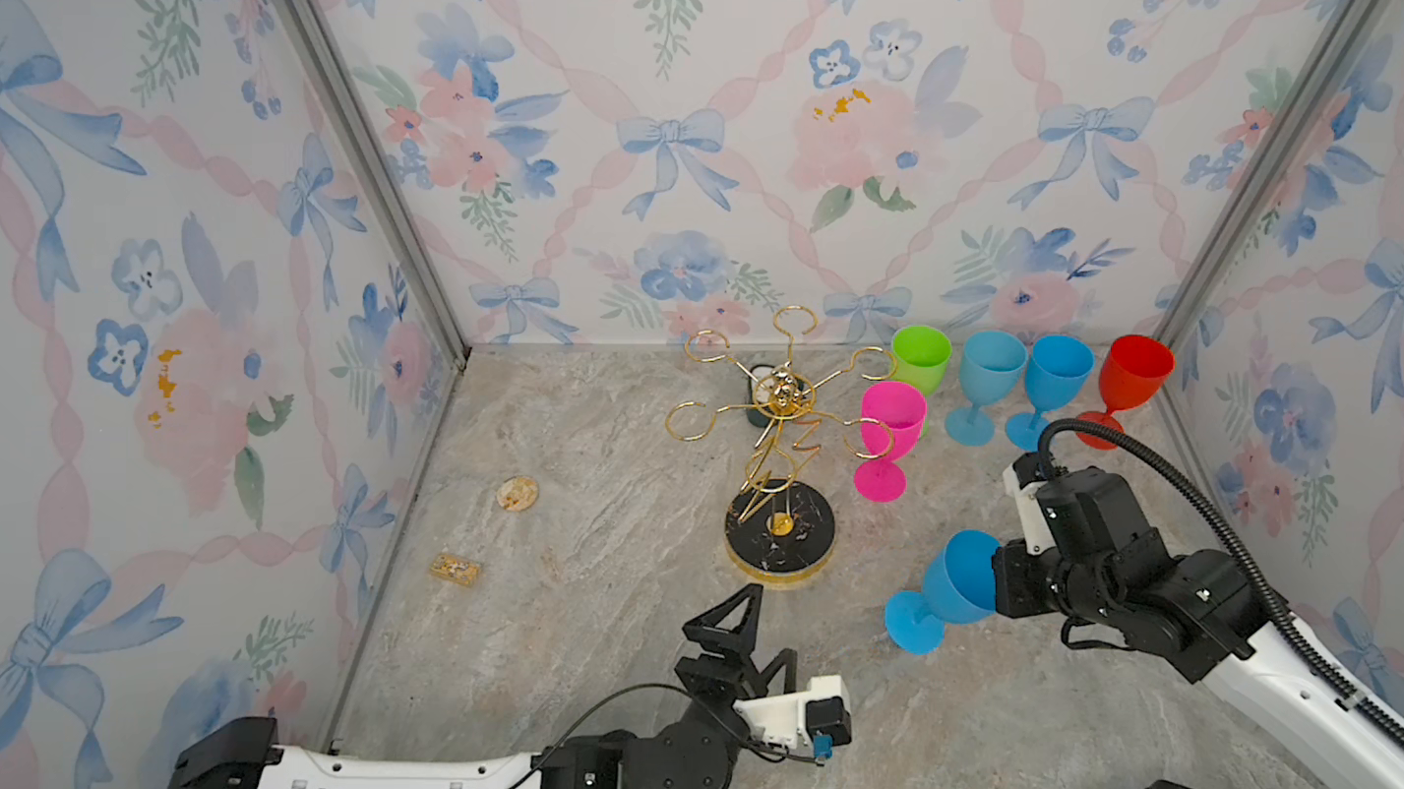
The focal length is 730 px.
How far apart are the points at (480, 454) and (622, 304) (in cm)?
32.5
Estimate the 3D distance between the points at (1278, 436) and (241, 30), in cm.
133.2
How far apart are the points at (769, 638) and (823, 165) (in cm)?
63.8
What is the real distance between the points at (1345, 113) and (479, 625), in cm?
123.2
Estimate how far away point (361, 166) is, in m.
0.96
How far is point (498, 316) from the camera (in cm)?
121.8
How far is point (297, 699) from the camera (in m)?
0.86
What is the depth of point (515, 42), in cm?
88.8
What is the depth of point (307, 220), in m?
0.88
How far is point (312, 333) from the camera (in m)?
0.87
